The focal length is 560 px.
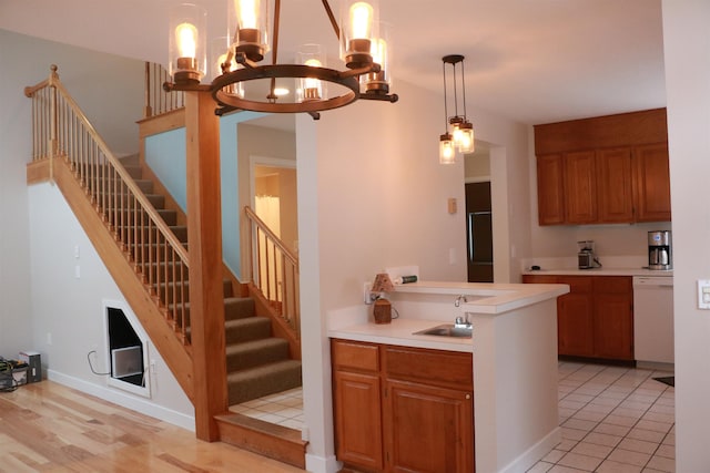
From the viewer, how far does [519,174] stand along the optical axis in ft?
20.0

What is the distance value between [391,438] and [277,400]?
1642mm

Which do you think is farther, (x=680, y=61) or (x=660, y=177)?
(x=660, y=177)

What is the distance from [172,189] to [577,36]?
4.59 metres

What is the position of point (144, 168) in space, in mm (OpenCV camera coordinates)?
(-2481, -798, 6598)

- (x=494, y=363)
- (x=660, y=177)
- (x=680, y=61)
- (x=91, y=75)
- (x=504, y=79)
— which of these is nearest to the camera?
(x=680, y=61)

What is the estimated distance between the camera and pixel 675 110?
213 cm

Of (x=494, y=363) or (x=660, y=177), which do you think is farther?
(x=660, y=177)

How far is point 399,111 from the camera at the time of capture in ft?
13.5

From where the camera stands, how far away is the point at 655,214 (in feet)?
18.6

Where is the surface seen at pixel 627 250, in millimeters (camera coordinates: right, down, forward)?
(2991, 158, 6141)

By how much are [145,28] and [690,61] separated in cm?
263

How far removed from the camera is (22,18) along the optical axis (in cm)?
283

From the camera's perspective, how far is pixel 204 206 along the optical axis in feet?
13.1

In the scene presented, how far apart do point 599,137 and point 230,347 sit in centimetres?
433

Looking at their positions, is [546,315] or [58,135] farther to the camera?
[58,135]

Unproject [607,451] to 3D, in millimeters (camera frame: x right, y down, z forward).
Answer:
(1575, 1343, 3490)

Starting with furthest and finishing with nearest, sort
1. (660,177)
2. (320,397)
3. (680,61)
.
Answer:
(660,177)
(320,397)
(680,61)

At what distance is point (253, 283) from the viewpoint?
229 inches

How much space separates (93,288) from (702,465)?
4.89m

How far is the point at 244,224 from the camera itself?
5.88 metres

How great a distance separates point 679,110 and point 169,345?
12.1 feet

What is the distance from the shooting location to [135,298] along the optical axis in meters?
4.66
